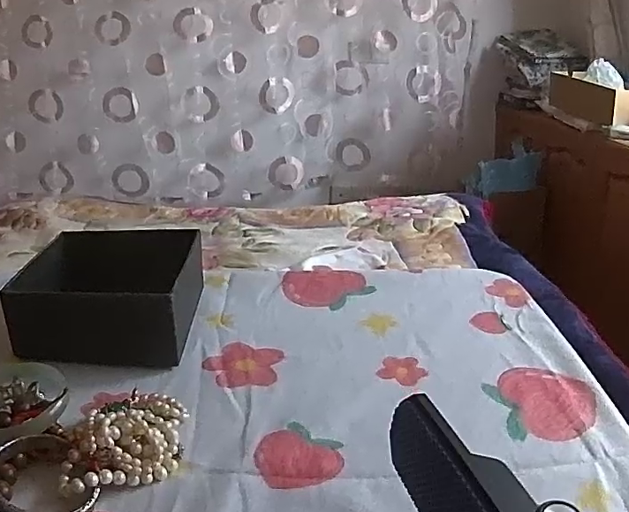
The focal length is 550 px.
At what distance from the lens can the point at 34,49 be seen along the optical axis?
75.28 inches

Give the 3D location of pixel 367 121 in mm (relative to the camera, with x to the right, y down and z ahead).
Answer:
(231, -544, 2202)

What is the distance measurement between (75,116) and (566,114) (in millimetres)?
1924

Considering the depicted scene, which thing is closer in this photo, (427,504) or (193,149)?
(427,504)

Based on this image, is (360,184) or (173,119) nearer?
(173,119)

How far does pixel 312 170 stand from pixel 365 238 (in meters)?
0.957

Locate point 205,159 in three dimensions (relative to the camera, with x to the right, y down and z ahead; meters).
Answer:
(-0.442, -0.397, 2.187)

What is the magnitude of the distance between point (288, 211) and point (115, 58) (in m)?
1.069

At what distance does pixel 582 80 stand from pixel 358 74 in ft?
2.994

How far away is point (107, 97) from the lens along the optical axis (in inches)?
80.19

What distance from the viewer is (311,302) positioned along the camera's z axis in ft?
1.502

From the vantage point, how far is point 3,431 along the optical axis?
0.812ft

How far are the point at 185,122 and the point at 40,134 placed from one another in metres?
0.634

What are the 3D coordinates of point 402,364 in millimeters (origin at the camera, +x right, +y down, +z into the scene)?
(64, 75, 375)

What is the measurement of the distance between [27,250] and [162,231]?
903mm

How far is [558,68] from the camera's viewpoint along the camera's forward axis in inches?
77.15

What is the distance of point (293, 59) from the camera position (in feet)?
6.852

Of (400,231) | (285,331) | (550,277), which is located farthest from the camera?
(550,277)

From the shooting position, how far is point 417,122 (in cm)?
220.8

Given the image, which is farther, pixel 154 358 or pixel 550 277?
pixel 550 277

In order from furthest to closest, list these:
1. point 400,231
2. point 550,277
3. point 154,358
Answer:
1. point 550,277
2. point 400,231
3. point 154,358

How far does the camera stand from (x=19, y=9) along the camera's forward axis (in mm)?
1837

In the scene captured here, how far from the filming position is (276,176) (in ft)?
7.386
